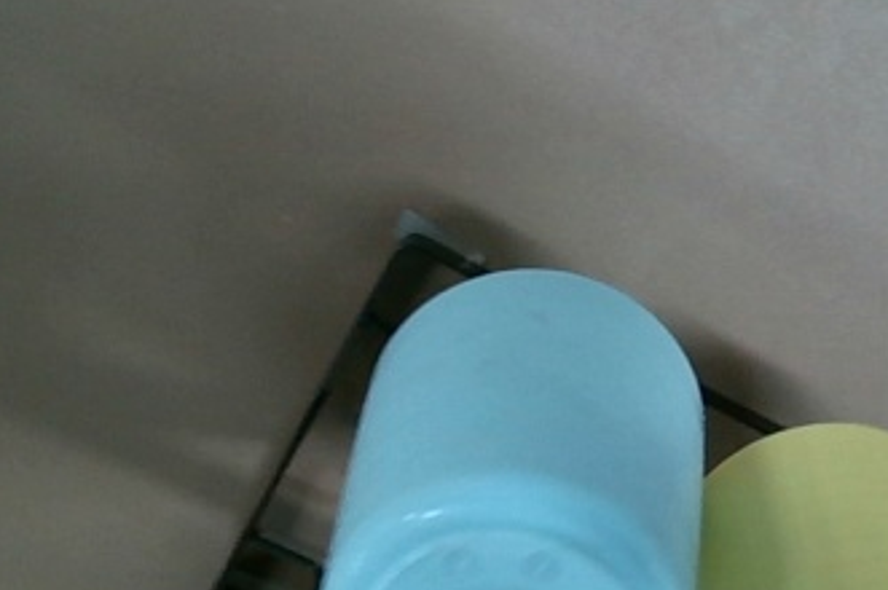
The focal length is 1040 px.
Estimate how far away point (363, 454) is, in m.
0.194
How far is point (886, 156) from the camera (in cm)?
30.5
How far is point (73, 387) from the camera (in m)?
0.309
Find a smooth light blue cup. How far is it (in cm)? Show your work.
Location: (508, 529)
Edges: (339, 504), (696, 564)
Apparent size = √((696 - 339)² + (564 - 504)²) = 362 px
Real size ≈ 6.3 cm
Depth = focal length × real size / apparent size = 1040 × 6.3 / 362 = 18.1 cm
